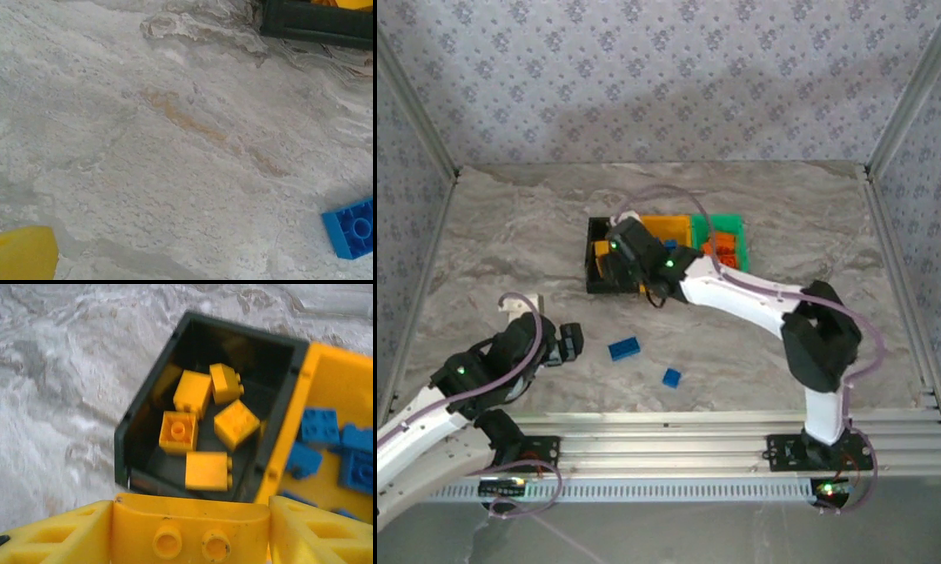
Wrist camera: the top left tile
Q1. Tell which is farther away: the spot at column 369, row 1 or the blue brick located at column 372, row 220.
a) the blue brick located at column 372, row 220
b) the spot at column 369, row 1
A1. b

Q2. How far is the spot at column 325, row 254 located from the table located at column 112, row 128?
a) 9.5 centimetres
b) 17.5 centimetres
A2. b

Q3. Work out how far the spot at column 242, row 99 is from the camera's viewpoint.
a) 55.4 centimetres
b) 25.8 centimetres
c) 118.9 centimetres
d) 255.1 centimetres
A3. b

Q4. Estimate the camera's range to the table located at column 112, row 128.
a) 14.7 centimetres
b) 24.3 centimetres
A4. b

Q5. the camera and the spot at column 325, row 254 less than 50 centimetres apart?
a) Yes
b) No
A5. a

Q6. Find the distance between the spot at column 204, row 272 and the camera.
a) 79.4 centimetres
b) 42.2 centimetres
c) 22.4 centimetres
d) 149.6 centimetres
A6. c

